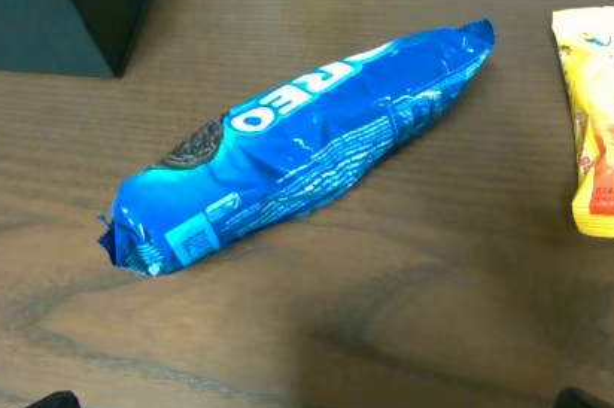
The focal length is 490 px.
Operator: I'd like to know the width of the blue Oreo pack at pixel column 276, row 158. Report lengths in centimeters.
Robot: 5.2 centimeters
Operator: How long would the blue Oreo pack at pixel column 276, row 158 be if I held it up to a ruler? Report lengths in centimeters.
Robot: I'd say 17.2 centimeters.
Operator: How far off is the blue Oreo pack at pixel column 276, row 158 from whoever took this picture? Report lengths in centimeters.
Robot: Estimated at 19.2 centimeters.
